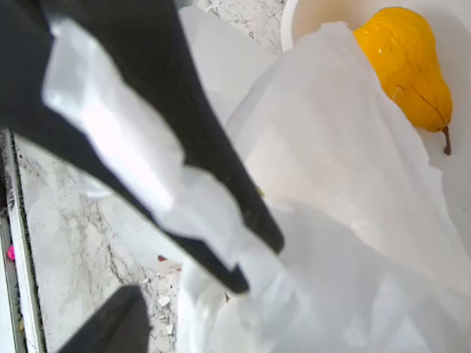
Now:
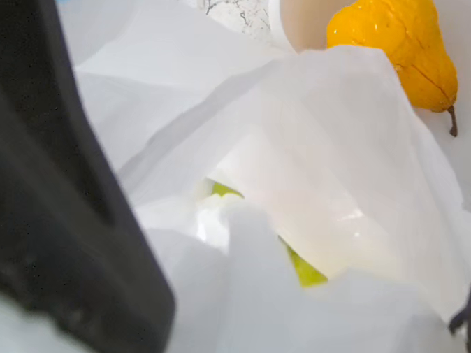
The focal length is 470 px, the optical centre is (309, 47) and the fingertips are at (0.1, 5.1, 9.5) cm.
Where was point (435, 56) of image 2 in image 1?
[432, 80]
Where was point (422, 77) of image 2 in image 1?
[420, 98]
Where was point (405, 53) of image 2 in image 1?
[406, 76]
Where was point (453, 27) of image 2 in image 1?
[449, 54]
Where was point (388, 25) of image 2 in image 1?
[391, 50]
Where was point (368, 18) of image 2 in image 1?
[373, 42]
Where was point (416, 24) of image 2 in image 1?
[416, 49]
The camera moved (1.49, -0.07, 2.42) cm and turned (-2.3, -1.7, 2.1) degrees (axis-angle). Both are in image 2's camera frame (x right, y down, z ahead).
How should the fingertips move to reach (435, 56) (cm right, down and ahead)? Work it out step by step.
Match in image 1: (432, 80)
Lens distortion: small
Corrected for the turn = (432, 80) rotated by (2.3, 1.7, -2.1) degrees = (448, 56)
Parallax in x = 448 − 435 = 13 px
Pixels from centre = 448 − 309 = 139 px
Depth = (focal length × move right − pixels from centre × move ahead) / parallax = (470 × 1.49 − 139 × 2.42) / 13 = (700.3 − 336.38) / 13 = 363.92 / 13 = 28.0 cm
Right of the camera = (x − centre x) × depth / focal length = (435 − 309) × 28.0 / 470 = 7.5 cm
Down from the camera = (y − centre y) × depth / focal length = (56 − 47) × 28.0 / 470 = 0.5 cm
From the fingertips = (right, down, depth) − fingertips = (7.5, 0.5, 28.0) − (0.1, 5.1, 9.5) = (7.4, -4.6, 18.5) cm
Between the fingers? no
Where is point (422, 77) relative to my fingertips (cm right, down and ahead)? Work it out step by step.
Match in image 1: (420, 98)
Lens distortion: small
Corrected for the turn = (420, 98) rotated by (2.3, 1.7, -2.1) degrees = (436, 75)
Parallax in x = 436 − 422 = 14 px
Pixels from centre = 436 − 309 = 127 px
Depth = (focal length × move right − pixels from centre × move ahead) / parallax = (470 × 1.49 − 127 × 2.42) / 14 = (700.3 − 307.34) / 14 = 392.96 / 14 = 28.1 cm
Right of the camera ≈ 6.8 cm
Down from the camera ≈ 1.6 cm
From the fingertips = (right, down, depth) − fingertips = (6.8, 1.6, 28.1) − (0.1, 5.1, 9.5) = (6.7, -3.5, 18.6) cm
Between the fingers? no
